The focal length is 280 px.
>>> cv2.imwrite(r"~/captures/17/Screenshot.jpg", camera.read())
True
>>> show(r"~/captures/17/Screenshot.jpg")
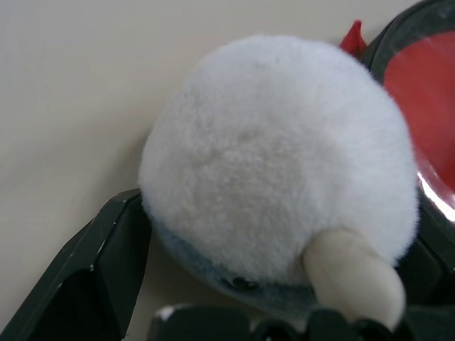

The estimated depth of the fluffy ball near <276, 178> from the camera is 57 millimeters.
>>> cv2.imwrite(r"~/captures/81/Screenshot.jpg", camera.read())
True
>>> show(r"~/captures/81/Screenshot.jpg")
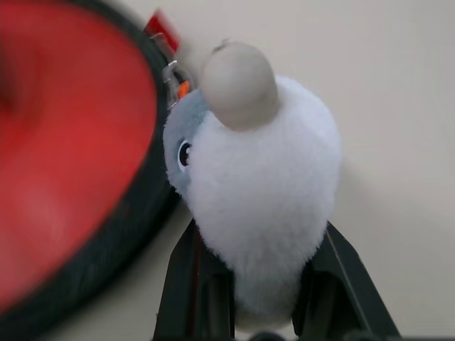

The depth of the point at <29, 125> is 141 millimeters.
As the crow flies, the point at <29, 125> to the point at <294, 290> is 148 millimeters.
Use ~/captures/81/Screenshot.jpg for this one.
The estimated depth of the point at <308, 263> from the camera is 61 millimeters.
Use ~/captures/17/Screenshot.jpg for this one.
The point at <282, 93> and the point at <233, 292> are 50 millimeters apart.
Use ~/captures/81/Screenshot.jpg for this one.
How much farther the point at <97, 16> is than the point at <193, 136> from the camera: 94 millimeters.
